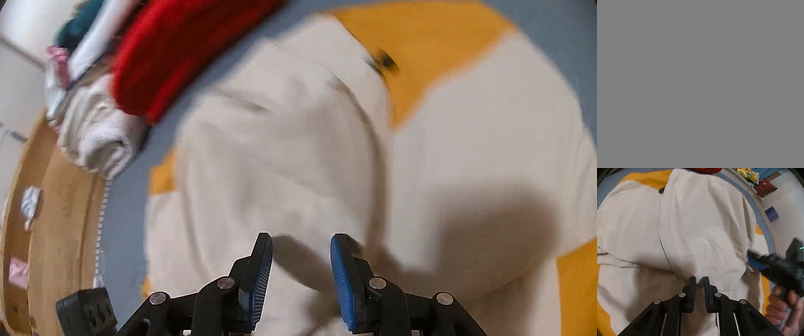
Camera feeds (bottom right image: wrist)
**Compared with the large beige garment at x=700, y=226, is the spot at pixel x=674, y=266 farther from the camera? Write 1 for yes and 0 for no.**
0

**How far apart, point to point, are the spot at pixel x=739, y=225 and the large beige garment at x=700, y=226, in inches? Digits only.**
3.3

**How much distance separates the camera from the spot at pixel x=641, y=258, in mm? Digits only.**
87

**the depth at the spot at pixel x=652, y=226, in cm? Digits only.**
10.5

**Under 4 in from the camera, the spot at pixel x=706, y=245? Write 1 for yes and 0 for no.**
0

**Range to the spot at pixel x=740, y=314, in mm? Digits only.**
49

